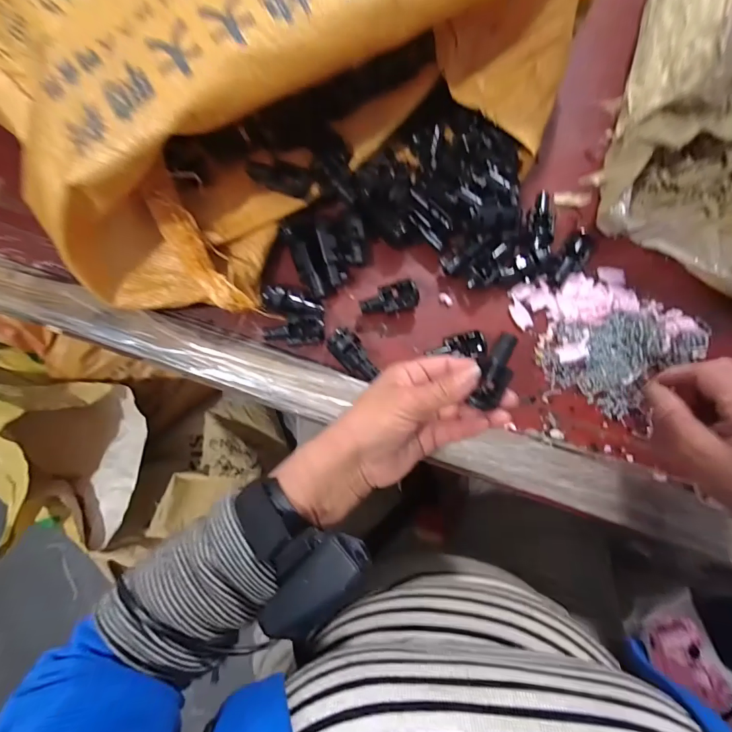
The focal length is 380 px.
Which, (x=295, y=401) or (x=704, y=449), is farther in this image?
(x=295, y=401)

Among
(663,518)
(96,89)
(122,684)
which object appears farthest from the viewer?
(663,518)

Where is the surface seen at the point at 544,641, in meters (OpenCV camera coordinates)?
(0.119, 0.184, 0.257)

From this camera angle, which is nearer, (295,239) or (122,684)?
(122,684)

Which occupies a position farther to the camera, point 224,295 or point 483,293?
point 483,293

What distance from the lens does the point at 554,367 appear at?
0.353 meters

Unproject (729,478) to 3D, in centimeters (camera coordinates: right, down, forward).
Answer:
(22.8, 7.1, 24.0)

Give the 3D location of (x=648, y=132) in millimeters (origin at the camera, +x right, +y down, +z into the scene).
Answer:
(227, -188, 308)

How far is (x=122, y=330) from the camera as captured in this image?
0.331m

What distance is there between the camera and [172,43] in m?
0.237

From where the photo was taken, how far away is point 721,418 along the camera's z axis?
0.807 feet

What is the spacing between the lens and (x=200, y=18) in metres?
0.238

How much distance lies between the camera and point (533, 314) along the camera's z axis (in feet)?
1.193

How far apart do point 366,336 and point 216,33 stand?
234mm

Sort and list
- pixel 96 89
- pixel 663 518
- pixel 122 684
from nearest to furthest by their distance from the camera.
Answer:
1. pixel 122 684
2. pixel 96 89
3. pixel 663 518

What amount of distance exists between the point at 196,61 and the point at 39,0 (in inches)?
8.27

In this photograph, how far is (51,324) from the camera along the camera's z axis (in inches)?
13.09

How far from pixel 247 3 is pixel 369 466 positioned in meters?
0.300

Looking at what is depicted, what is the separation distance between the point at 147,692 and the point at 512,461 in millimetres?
281

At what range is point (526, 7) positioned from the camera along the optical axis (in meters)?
0.318

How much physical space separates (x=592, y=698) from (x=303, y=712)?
0.422 feet

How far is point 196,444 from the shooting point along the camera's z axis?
0.849m

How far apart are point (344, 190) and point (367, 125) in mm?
87
